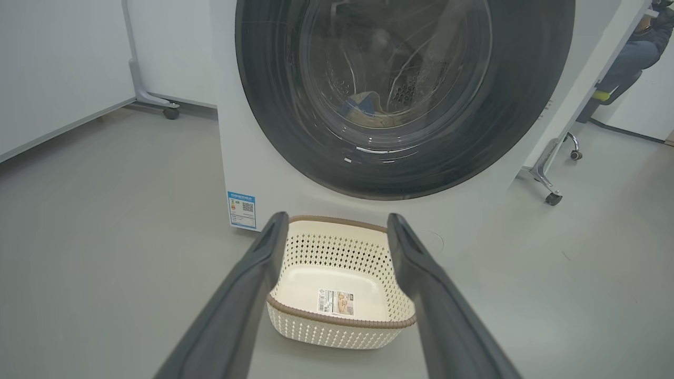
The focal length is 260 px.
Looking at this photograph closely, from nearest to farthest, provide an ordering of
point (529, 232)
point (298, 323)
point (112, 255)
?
point (298, 323) → point (112, 255) → point (529, 232)

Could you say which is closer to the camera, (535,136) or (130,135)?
(535,136)

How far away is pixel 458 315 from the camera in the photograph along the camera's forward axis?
61 mm

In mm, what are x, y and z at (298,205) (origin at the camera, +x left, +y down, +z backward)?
(85, 50, -585)

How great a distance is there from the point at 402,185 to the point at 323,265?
279 mm

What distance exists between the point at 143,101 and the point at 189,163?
0.47 metres

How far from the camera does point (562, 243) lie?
86.3 centimetres

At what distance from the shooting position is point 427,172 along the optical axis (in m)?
0.46

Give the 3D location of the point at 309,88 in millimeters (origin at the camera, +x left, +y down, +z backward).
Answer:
(45, -167, -452)

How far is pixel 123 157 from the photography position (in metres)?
0.87

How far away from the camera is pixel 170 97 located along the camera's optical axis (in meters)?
1.10

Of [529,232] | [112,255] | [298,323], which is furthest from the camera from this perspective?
[529,232]

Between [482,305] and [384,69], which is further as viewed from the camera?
[482,305]

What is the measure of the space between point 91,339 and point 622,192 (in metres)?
2.16

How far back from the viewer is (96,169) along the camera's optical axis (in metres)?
0.80

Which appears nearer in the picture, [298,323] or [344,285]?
[298,323]

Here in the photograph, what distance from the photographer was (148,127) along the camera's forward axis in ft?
3.49

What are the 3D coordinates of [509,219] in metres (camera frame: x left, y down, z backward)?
(-0.630, 0.134, -0.922)

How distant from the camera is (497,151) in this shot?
1.371ft

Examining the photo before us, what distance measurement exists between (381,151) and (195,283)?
477 millimetres

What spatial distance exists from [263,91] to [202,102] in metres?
0.83

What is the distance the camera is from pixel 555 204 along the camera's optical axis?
1.07 metres

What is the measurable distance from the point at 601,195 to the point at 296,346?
1607mm
